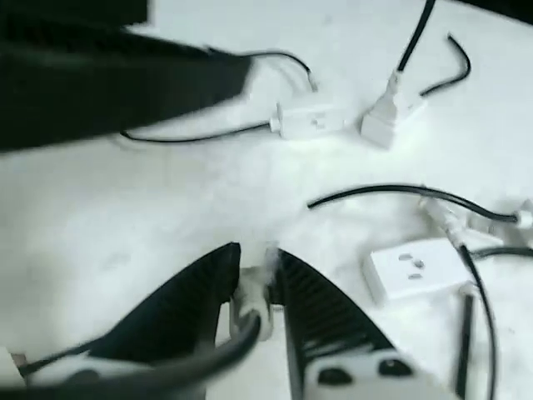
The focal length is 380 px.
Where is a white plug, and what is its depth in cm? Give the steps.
Pixel: (396, 107)
Opposite edges: (376, 101), (408, 123)
Span in pixels = √((408 − 376)² + (123 − 101)²) = 39 px
Real span ≈ 2.8 cm
Depth = focal length × real span / span in pixels = 380 × 2.8 / 39 = 27.3 cm
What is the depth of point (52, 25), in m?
0.120
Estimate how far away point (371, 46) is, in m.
0.371
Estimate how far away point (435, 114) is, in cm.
29.8
